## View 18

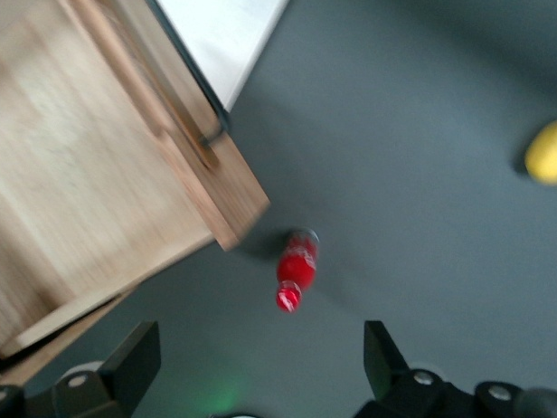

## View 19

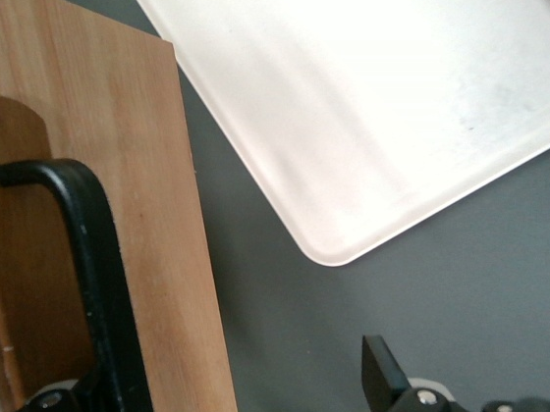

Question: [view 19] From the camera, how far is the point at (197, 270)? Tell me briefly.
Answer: Somewhere near 21.7 centimetres.

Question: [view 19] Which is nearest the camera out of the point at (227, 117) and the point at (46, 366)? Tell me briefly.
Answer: the point at (46, 366)

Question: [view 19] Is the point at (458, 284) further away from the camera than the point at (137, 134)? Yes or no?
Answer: yes

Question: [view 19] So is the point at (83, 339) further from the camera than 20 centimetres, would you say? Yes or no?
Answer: no

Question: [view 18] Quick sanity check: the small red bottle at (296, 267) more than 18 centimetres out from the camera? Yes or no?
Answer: yes

